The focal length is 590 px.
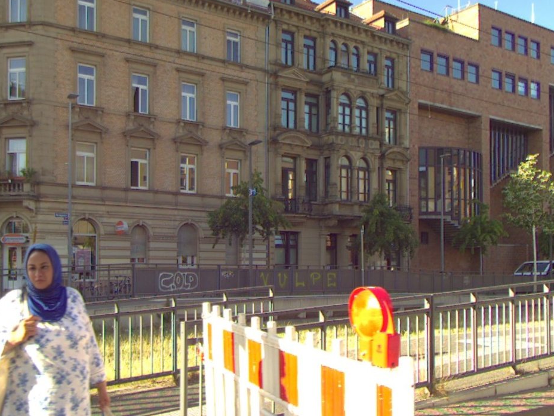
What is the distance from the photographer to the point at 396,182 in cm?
4267

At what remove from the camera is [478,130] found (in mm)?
49350

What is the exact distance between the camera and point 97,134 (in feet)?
95.5

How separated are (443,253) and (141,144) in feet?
87.7

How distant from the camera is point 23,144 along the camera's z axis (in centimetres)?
2720

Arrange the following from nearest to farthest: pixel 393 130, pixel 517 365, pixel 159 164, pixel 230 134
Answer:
pixel 517 365
pixel 159 164
pixel 230 134
pixel 393 130

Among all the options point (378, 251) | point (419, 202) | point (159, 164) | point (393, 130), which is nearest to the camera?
point (159, 164)

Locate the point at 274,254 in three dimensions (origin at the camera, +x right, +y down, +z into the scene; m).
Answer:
(-0.25, 2.74, 36.32)

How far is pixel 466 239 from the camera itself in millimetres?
42619

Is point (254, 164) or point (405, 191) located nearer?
point (254, 164)

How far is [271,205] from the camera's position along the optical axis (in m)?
31.2

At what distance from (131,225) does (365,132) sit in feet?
55.1

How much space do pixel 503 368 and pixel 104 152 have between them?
83.8 feet

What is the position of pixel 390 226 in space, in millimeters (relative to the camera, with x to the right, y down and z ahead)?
(6492, 1097, 35650)

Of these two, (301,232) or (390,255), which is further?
(390,255)

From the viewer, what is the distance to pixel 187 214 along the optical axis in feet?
105

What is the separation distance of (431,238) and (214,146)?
20792 millimetres

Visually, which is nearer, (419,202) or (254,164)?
(254,164)

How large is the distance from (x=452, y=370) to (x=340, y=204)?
31.9 meters

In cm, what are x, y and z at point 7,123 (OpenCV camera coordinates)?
(-1299, -397, 2721)

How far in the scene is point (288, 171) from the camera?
38.4 meters

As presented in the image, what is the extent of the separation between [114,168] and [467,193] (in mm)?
27180

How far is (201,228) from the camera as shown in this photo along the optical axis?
107 ft
